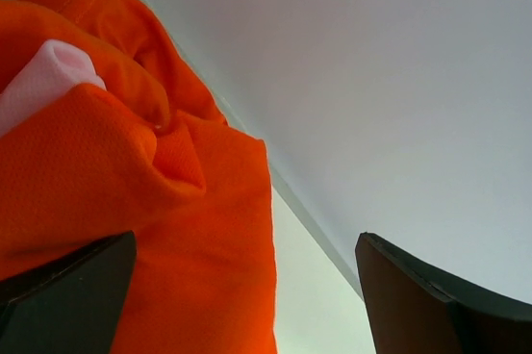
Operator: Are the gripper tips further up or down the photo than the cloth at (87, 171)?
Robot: down
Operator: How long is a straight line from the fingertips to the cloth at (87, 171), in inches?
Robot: 2.5
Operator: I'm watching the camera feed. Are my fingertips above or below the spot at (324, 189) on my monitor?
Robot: below
